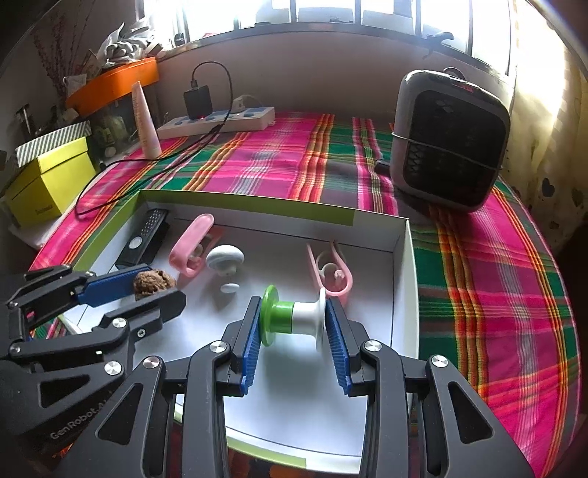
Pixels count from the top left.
distance camera the pink tube near column 145, row 120
Use cm.
Answer:
26.8 cm, roughly.
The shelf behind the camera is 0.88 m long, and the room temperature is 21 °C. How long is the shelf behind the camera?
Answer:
The shelf behind the camera is 0.88 m long.
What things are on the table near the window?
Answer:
white power strip, black cable, grey device with a dark front, pale pink cone
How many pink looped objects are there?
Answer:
There are two pink looped objects.
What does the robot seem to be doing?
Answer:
picking up small objects
